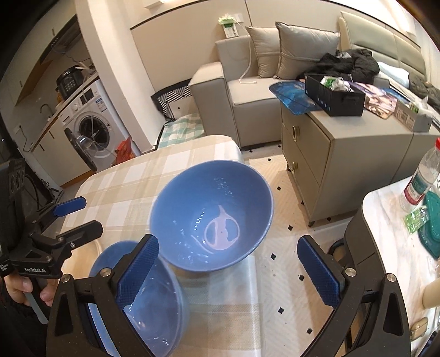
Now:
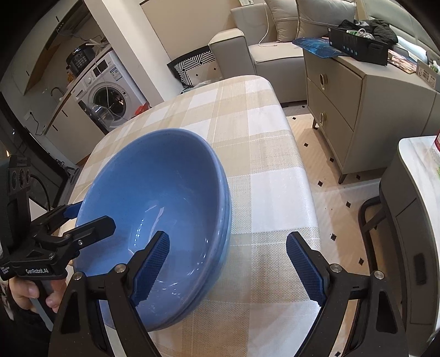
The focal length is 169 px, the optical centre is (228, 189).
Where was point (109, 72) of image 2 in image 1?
[95, 102]
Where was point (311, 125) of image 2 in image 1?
[285, 166]
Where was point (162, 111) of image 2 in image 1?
[140, 167]
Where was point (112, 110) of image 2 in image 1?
[96, 140]
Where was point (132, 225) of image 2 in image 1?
hidden
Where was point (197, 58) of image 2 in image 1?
[180, 91]
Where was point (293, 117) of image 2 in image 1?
[269, 158]
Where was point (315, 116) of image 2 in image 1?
[288, 162]
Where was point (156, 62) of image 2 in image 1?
[140, 94]
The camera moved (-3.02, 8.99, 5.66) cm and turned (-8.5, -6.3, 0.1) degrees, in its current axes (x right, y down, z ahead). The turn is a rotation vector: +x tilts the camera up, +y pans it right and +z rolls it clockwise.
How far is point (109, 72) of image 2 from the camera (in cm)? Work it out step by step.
Match in image 1: (95, 102)
Lens distortion: too large to triangulate
Depth ≈ 75.7 cm
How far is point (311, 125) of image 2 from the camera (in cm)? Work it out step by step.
Match in image 1: (285, 166)
Lens distortion: too large to triangulate
Depth ≈ 79.7 cm
